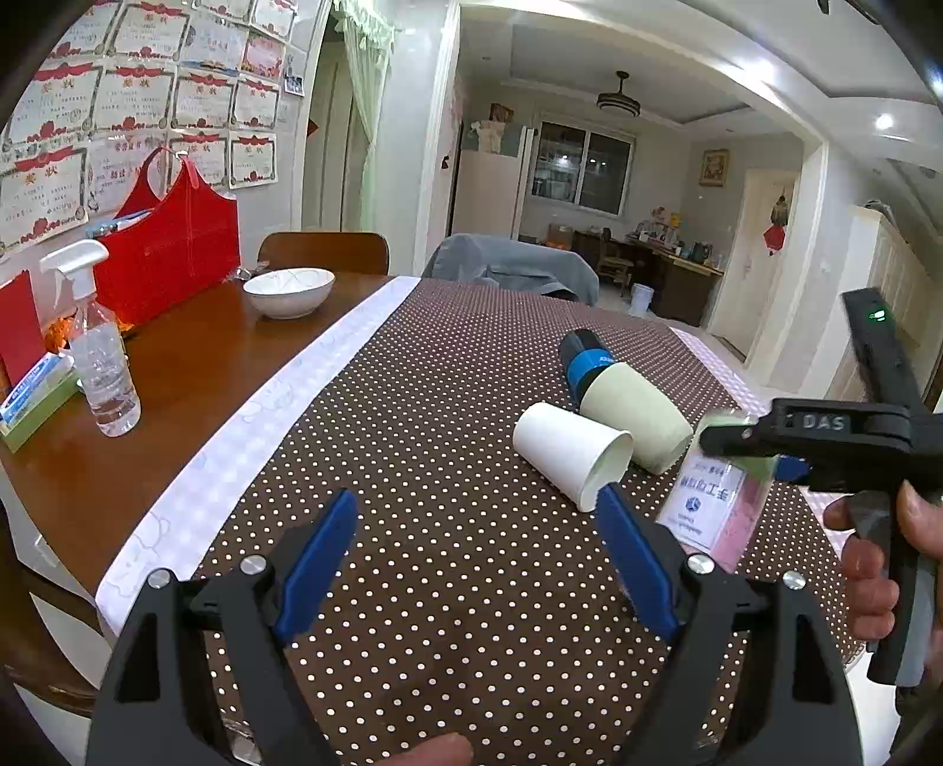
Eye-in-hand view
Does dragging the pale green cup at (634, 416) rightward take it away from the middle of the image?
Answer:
yes
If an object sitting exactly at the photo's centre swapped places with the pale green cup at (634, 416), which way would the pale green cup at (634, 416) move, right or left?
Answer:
left
